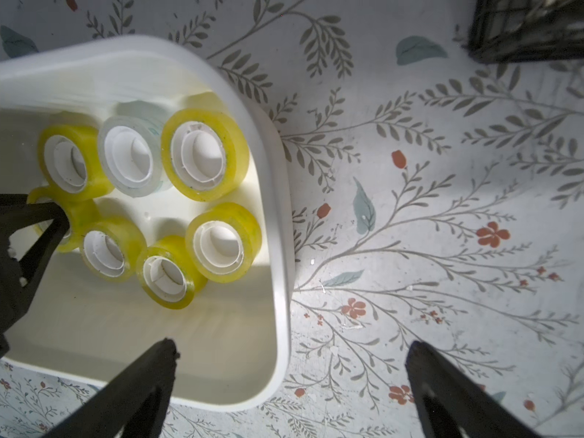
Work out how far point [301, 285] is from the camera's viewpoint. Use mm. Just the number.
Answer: 176
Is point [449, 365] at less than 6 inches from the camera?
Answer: Yes
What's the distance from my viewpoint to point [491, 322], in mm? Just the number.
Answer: 150
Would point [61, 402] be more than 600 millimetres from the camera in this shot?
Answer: No
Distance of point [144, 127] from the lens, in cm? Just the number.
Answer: 14.4
